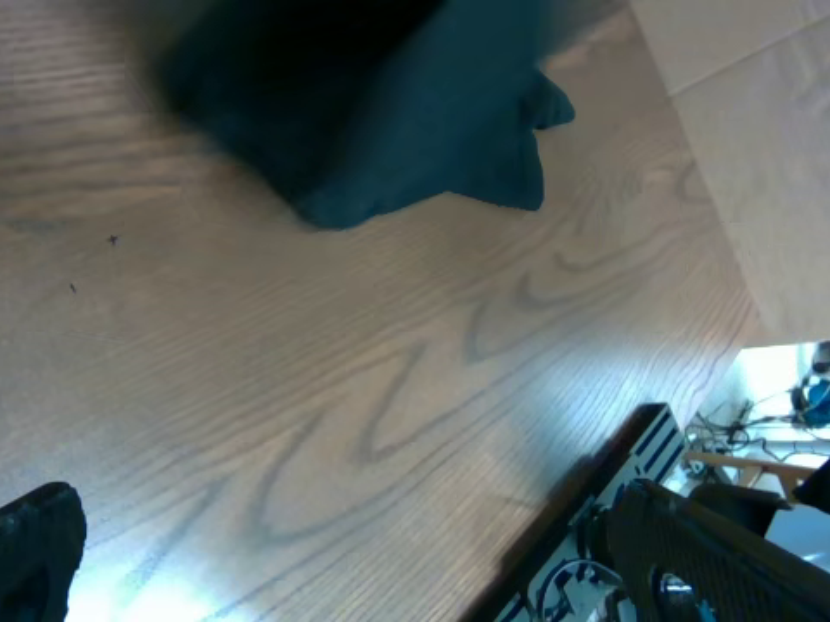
What planar nudge makes the fingers point straight at the black garment located at (324, 92)? (Unit: centimetres) A rough figure will do. Spell it out. Answer: Two centimetres to the left and three centimetres up.
Need depth of the black garment located at (324, 92) from the camera. (Unit: centimetres) A rough figure will do. Spell it out. Answer: Forty-five centimetres.
